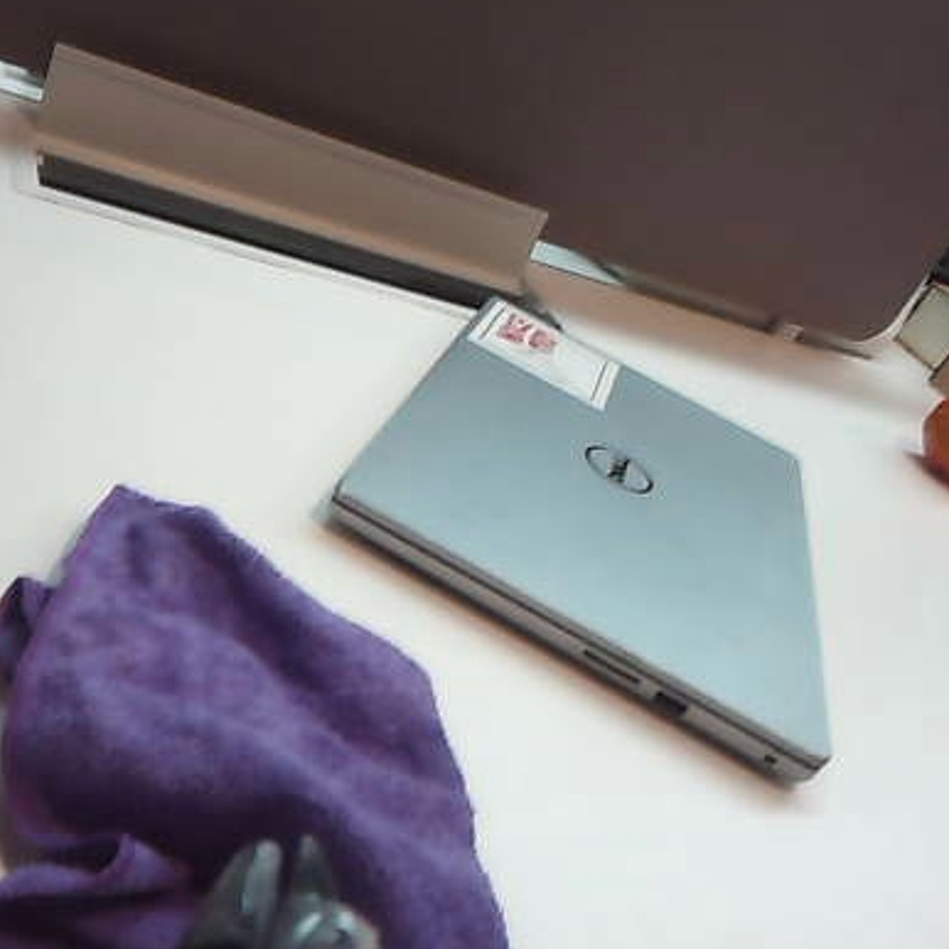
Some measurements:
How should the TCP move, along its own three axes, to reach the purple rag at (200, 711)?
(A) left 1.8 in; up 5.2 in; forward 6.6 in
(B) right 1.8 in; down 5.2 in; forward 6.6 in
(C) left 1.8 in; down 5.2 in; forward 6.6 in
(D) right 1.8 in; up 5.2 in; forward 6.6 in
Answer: (C) left 1.8 in; down 5.2 in; forward 6.6 in
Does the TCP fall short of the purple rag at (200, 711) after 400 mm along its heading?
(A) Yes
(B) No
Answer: (B) No
